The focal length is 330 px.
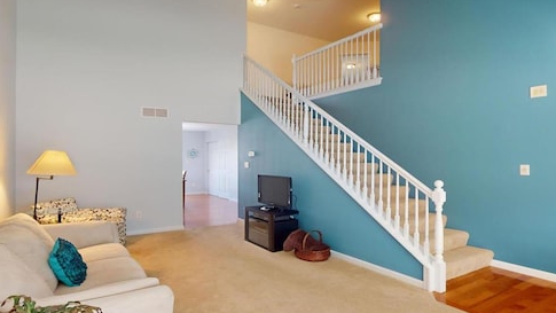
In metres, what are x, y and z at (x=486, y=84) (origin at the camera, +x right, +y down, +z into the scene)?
(2.47, -0.86, 4.09)

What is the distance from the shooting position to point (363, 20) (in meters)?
7.83

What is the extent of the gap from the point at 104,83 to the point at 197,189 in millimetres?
6402

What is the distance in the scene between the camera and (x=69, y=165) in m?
3.39

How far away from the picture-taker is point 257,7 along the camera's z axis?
23.4 feet

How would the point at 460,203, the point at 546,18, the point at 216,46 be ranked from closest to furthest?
the point at 546,18 < the point at 460,203 < the point at 216,46

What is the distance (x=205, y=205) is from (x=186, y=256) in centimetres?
441

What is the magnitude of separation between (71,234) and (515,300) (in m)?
4.14

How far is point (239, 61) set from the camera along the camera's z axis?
627 cm

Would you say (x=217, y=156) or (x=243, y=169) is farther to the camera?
(x=217, y=156)

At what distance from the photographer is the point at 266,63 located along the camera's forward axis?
326 inches

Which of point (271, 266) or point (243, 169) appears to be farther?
point (243, 169)

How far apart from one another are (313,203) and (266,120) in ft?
5.73

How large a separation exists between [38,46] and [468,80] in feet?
19.2

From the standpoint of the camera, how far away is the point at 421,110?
4.71 m

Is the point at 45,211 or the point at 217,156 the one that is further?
the point at 217,156

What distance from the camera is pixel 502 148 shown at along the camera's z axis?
396 centimetres

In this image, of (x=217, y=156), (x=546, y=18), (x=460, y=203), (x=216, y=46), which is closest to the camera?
(x=546, y=18)

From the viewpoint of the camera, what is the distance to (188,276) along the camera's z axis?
11.2 ft

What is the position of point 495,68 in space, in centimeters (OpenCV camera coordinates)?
(253, -103, 402)

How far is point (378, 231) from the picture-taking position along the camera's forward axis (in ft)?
12.2

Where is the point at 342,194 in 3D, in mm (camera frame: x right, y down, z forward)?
(783, 469, 4125)

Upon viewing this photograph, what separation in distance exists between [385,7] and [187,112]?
3.63m
